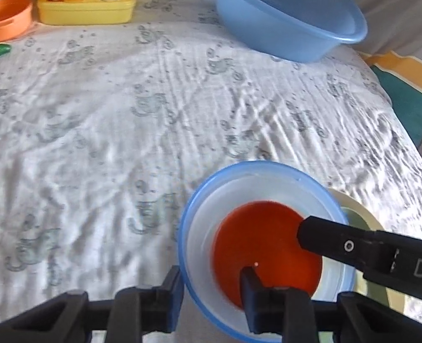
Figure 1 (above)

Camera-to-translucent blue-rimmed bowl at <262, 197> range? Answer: Roughly 16.7 cm.
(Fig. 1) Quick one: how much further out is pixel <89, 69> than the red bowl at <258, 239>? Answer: Roughly 18.6 cm.
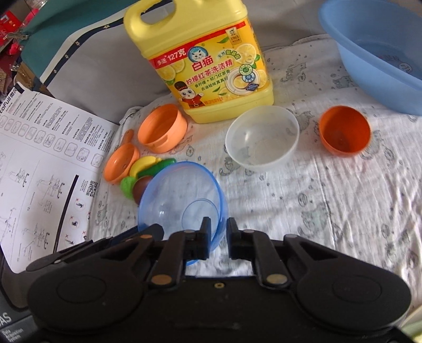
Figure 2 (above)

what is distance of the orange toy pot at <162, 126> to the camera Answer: Roughly 36.8 cm.
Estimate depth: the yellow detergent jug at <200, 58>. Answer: Roughly 21.5 cm.
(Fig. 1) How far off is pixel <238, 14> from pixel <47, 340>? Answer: Roughly 44.6 cm.
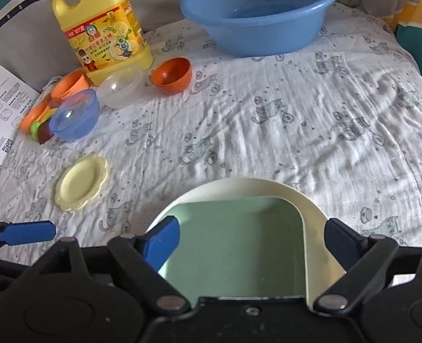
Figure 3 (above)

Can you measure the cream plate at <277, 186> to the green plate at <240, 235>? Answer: Roughly 5.6 cm.
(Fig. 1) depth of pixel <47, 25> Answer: Roughly 38.5 cm.
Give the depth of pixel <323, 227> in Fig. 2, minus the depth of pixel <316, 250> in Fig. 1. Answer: 4.3 cm.
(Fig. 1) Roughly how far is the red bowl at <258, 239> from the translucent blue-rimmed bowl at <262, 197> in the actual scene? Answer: Roughly 2.3 cm.
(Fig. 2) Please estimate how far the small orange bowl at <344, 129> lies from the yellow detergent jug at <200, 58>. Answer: Roughly 20.1 cm.
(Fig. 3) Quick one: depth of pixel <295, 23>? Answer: Roughly 33.2 cm.
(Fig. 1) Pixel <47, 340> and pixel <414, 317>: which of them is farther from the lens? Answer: Pixel <414, 317>.
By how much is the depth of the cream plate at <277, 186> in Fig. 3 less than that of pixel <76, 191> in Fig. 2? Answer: 16.9 cm.
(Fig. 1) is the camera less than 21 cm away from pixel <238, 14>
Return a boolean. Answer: False
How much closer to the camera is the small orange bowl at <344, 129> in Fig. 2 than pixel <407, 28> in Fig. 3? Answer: 16.2 cm.
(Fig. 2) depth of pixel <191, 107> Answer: Roughly 29.7 cm.
